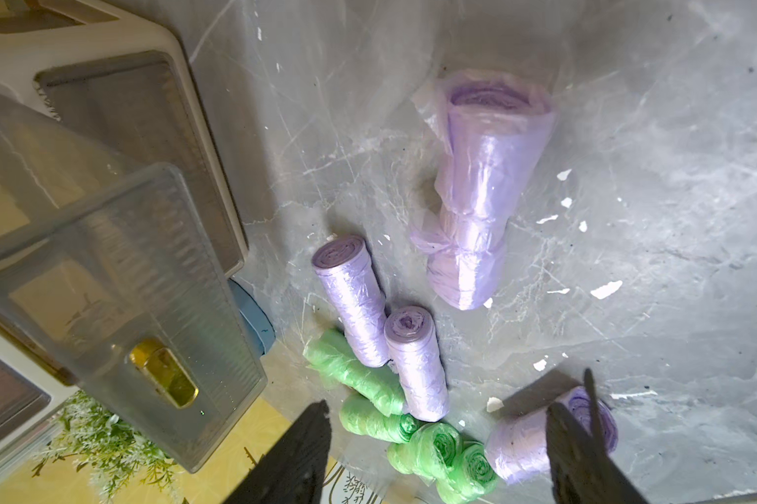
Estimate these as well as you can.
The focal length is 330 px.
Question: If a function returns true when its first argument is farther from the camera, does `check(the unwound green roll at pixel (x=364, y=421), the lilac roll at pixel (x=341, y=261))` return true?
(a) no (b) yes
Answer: b

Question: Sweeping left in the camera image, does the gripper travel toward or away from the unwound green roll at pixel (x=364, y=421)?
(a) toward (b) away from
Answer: a

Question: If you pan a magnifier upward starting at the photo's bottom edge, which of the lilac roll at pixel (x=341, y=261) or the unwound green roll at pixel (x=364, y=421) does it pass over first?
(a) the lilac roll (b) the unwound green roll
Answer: b

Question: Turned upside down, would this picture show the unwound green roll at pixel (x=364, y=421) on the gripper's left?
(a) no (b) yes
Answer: a

